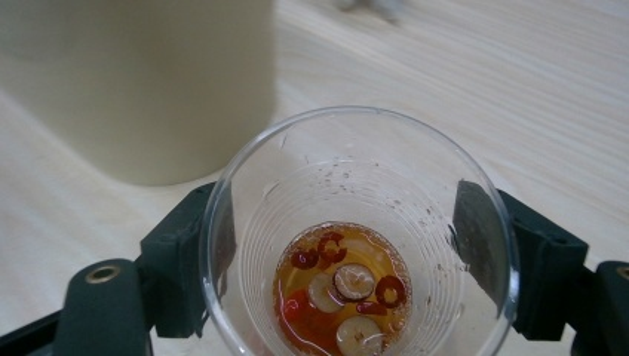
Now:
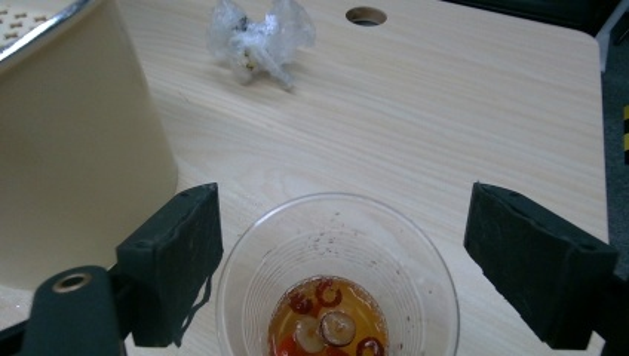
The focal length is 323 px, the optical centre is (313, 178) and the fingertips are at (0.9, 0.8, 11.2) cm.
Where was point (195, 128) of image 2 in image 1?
[291, 48]
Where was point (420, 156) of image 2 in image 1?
[541, 107]
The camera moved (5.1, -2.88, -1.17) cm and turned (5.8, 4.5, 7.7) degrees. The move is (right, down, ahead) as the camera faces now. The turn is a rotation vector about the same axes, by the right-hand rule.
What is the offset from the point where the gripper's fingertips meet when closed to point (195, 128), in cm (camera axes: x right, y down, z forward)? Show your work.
Match in image 1: (291, 48)
Lens distortion: small
With the camera's turn undone = (291, 48) rotated by (-5.8, -4.5, -7.7) degrees = (252, 89)
Disparity in x = 252 - 195 = 57 px
Pixels from centre = 252 - 313 = -61 px
Depth = (focal length * move right - pixels from centre * move ahead) / disparity = (323 * 5.1 - (-61) * (-1.17)) / 57 = (1647.3 - 71.37) / 57 = 1575.93 / 57 = 27.6 cm
Right of the camera = (x - centre x) * depth / focal length = (195 - 313) * 27.6 / 323 = -10.1 cm
Down from the camera = (y - centre y) * depth / focal length = (128 - 178) * 27.6 / 323 = -4.3 cm
Offset = (right, down, depth) - fingertips = (-10.1, -4.3, 27.6) - (0.9, 0.8, 11.2) = (-11.0, -5.1, 16.4) cm
Would the fingertips close on that exact spot? no
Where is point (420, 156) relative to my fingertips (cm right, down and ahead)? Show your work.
Match in image 1: (541, 107)
Lens distortion: small
With the camera's turn undone = (541, 107) rotated by (-5.8, -4.5, -7.7) degrees = (492, 117)
Disparity in x = 492 - 420 = 72 px
Pixels from centre = 492 - 313 = 179 px
Depth = (focal length * move right - pixels from centre * move ahead) / disparity = (323 * 5.1 - 179 * (-1.17)) / 72 = (1647.3 - (-209.43)) / 72 = 1856.73 / 72 = 25.8 cm
Right of the camera = (x - centre x) * depth / focal length = (420 - 313) * 25.8 / 323 = 8.5 cm
Down from the camera = (y - centre y) * depth / focal length = (156 - 178) * 25.8 / 323 = -1.8 cm
Offset = (right, down, depth) - fingertips = (8.5, -1.8, 25.8) - (0.9, 0.8, 11.2) = (7.6, -2.6, 14.6) cm
Would the fingertips close on that exact spot? no
